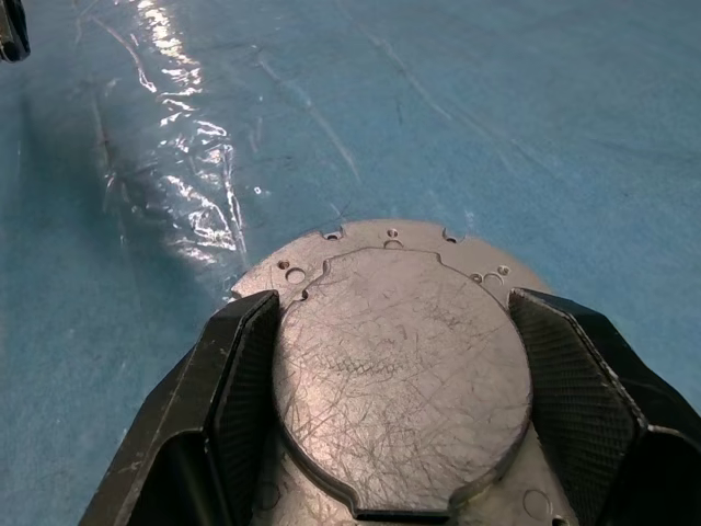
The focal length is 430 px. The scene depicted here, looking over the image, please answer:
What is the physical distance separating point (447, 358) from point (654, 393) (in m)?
0.035

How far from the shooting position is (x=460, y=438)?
0.249 feet

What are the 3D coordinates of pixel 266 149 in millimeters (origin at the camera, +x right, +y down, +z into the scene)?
(-40, -58, 214)

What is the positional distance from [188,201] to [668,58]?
249mm

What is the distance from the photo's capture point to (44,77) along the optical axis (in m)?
0.287

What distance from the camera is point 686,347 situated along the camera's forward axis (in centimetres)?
13.3

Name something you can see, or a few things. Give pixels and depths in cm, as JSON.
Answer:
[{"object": "lid", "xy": [400, 367], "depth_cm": 8.6}]

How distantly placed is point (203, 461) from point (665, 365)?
0.446ft

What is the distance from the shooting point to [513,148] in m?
0.193

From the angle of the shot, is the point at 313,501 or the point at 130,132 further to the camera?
the point at 130,132

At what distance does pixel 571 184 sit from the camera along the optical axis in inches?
6.96

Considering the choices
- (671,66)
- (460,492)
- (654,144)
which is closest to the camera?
(460,492)

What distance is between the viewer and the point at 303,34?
11.04 inches

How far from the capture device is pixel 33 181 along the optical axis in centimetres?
22.1

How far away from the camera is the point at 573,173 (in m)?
0.180

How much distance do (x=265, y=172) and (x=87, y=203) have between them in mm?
87

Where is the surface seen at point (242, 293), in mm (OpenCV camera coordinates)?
(-26, 7, 107)

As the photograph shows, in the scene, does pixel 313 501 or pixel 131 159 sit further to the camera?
pixel 131 159
